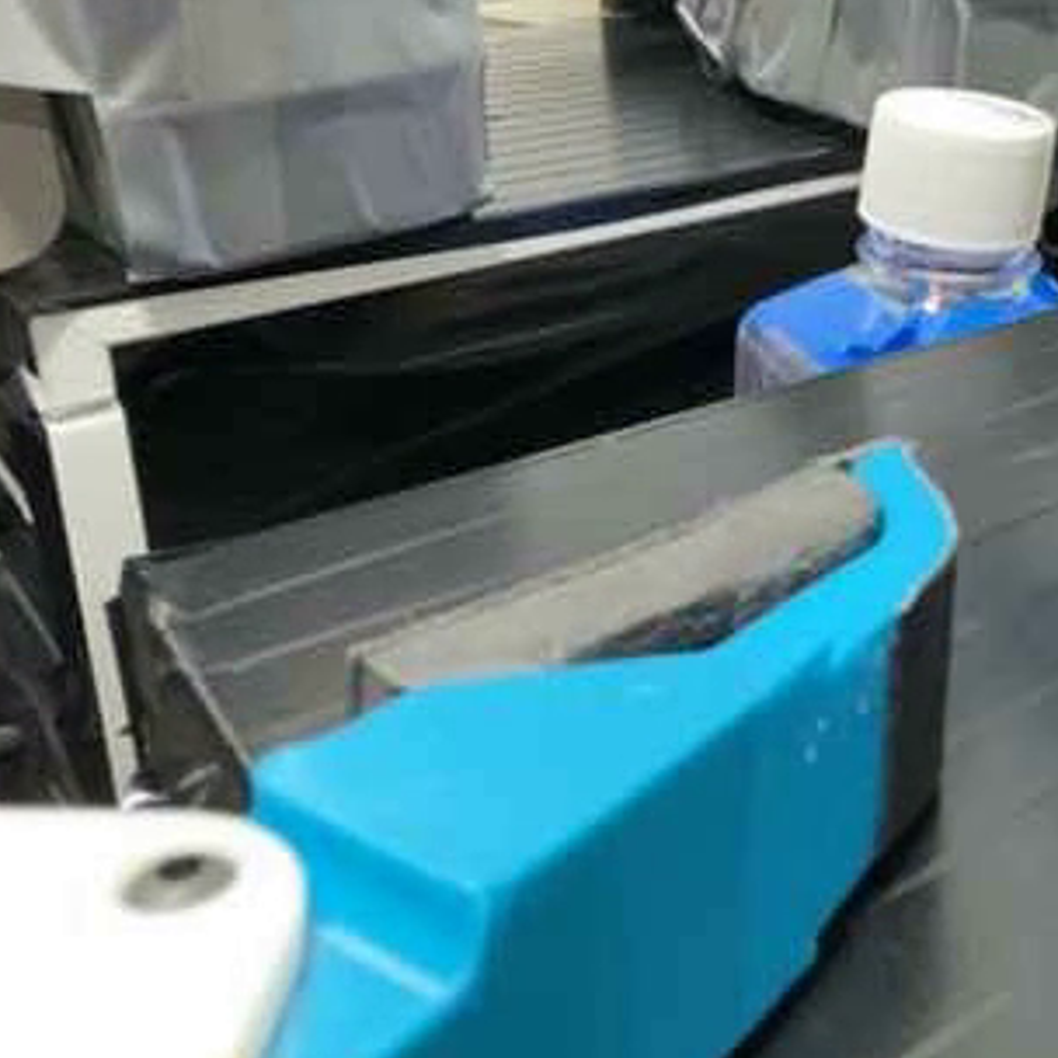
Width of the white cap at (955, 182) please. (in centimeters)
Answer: 3.9 centimeters
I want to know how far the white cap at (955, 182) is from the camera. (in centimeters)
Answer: 31.2 centimeters
